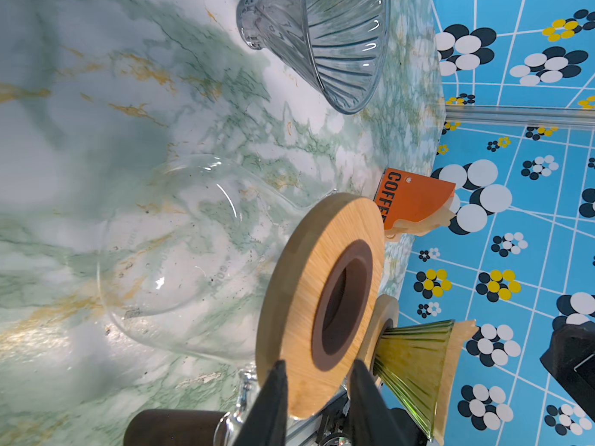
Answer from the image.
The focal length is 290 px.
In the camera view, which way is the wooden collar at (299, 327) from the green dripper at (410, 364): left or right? left
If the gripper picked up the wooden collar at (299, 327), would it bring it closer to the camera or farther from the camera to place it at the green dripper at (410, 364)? farther
